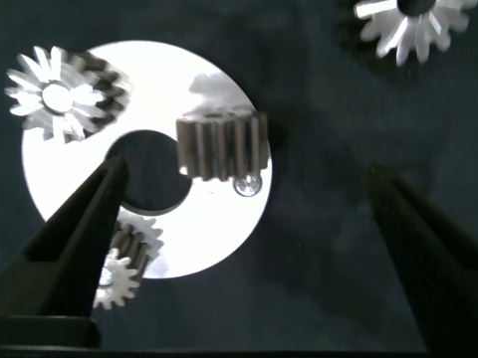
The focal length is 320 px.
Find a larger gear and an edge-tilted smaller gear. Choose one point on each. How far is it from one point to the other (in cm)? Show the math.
Larger gear: pixel (408, 33), depth ≈ 13.4 cm
Edge-tilted smaller gear: pixel (222, 134), depth ≈ 13.3 cm
Difference across the image ≈ 8.9 cm
Depth difference = 13.4 − 13.3 = 0.1 cm
Straight-line distance = √(difference across the image² + depth difference²) = √(8.9² + 0.1²) = 8.9 cm
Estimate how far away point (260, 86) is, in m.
0.170
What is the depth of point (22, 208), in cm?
19.4
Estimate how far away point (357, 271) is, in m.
0.208
